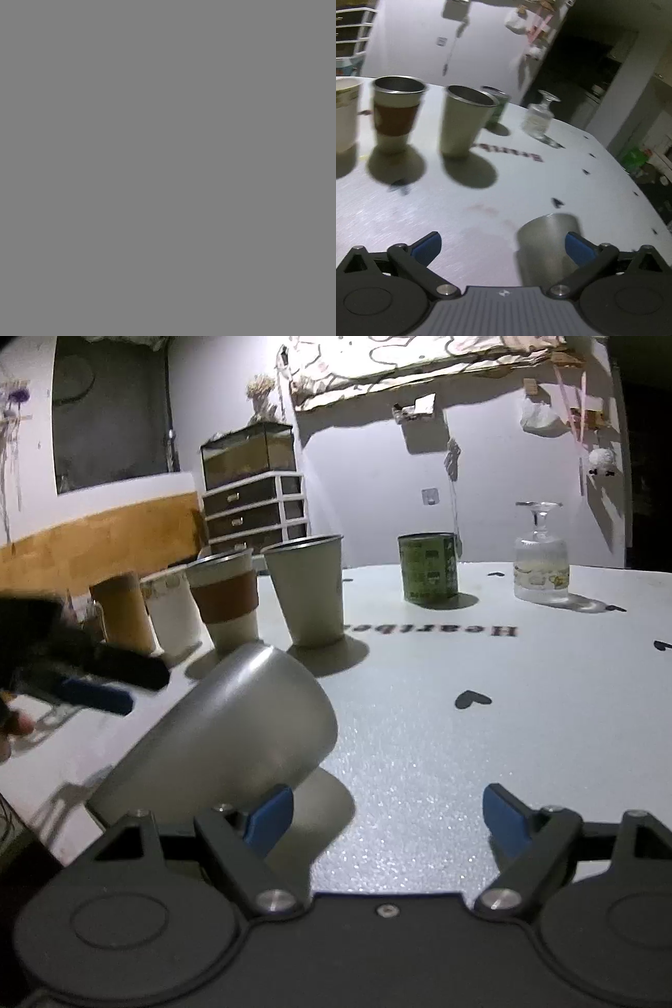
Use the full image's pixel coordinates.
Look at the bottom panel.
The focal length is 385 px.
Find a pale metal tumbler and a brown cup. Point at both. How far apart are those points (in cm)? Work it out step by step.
Pale metal tumbler: at (308, 587), depth: about 33.8 cm
Brown cup: at (121, 612), depth: about 38.9 cm
Difference across the image: about 26.5 cm
Depth difference = 38.9 - 33.8 = 5.1 cm
Straight-line distance = sqrt(difference across the image^2 + depth difference^2) = sqrt(26.5^2 + 5.1^2) = 27.0 cm
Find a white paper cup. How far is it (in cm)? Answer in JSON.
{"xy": [170, 615], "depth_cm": 39.2}
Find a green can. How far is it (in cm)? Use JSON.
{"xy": [429, 569], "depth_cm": 44.1}
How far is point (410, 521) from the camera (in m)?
1.220
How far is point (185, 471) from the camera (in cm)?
131.4
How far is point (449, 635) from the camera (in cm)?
36.2
